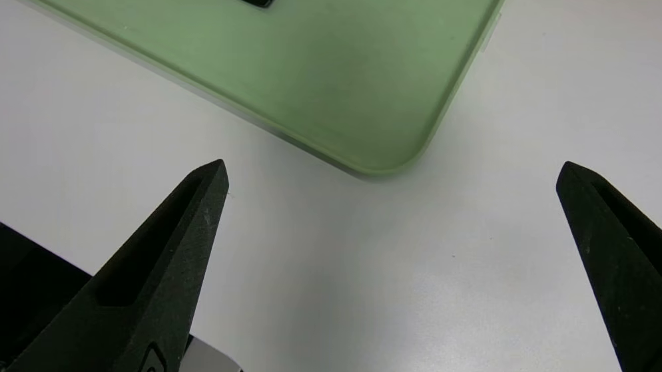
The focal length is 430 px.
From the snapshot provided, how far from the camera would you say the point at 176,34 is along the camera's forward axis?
304 millimetres

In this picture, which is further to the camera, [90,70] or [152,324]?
[90,70]

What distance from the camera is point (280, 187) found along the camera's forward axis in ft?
0.937

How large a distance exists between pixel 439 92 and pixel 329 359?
185mm

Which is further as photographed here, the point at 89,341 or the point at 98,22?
the point at 98,22

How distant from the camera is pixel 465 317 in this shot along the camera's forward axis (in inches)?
10.37

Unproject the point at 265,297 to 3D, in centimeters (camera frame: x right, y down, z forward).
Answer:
(-4.2, 7.1, 27.8)

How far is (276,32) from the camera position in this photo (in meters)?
0.297

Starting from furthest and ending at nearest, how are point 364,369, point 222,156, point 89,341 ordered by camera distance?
point 222,156
point 364,369
point 89,341

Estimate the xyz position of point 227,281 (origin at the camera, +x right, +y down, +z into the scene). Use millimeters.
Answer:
(-67, 62, 282)

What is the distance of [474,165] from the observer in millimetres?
274

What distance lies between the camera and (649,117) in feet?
0.875

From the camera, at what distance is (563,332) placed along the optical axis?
256mm

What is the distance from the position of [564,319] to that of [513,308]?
0.103 feet

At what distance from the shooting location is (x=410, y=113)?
28.1cm

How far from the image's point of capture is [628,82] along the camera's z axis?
0.889 ft

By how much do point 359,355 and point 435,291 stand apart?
0.062m

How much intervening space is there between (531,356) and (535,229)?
0.256ft

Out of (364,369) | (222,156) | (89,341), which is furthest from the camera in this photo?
(222,156)

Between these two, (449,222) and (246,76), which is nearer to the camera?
(449,222)

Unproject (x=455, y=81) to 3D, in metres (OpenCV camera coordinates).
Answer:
(0.082, -0.068, 0.280)

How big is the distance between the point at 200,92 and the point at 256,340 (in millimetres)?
169

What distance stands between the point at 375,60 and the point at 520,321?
191 millimetres
